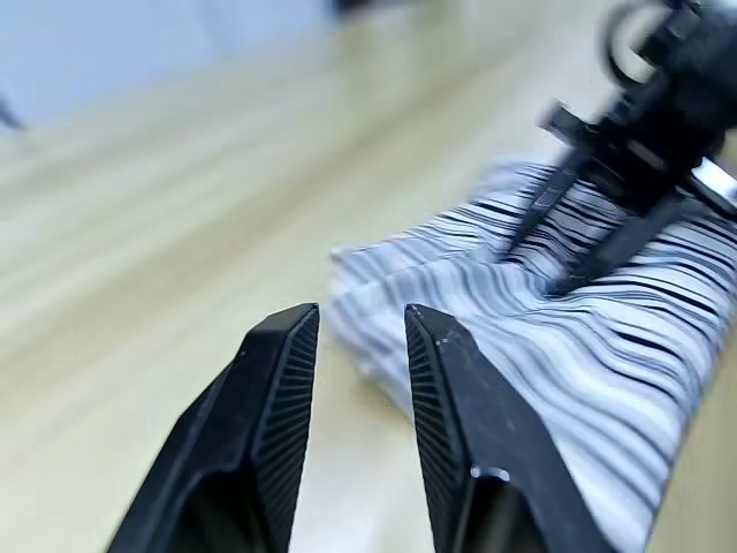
For the shirt at (598, 346) versus point (603, 169), the deeper object is point (603, 169).
By my estimate, point (564, 128) is twenty-one centimetres from the camera.
Seen from the camera, point (720, 349) lies at a depth of fifteen centimetres.
